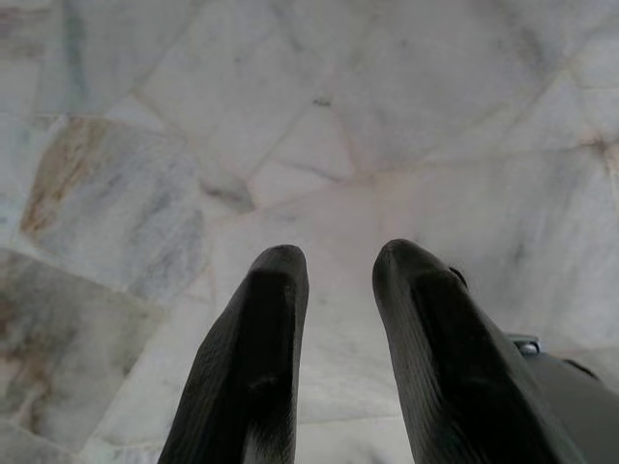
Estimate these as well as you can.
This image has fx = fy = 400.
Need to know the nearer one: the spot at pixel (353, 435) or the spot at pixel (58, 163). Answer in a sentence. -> The spot at pixel (353, 435) is nearer.
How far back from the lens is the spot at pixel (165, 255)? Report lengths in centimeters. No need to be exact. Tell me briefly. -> Estimated at 78 cm.
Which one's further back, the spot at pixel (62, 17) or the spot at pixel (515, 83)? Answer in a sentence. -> The spot at pixel (62, 17), it's more distant.
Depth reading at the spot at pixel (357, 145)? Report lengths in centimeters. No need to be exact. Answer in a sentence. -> That's 72 cm.
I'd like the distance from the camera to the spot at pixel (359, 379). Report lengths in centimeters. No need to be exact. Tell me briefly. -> Roughly 68 cm from the viewpoint.
